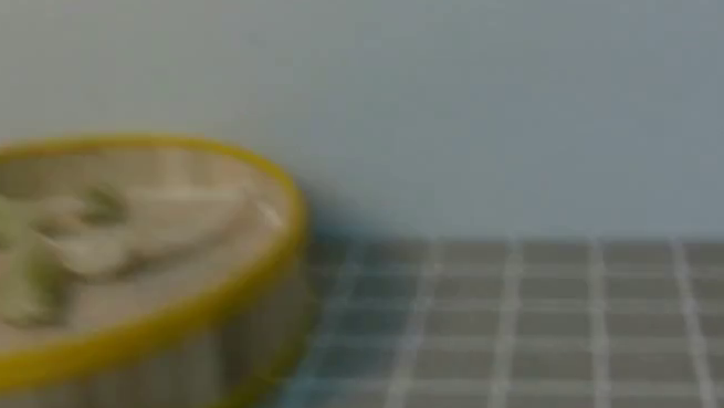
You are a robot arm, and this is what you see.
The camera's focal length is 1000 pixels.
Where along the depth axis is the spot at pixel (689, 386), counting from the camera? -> 45.7 cm
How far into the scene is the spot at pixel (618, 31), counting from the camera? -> 54.6 cm
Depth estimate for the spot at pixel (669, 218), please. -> 59.2 cm
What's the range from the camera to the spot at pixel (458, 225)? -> 61.6 cm
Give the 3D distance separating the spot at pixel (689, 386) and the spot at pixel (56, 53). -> 40.2 cm
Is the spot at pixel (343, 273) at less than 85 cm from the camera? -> yep
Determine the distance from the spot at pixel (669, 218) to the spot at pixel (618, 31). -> 12.1 cm
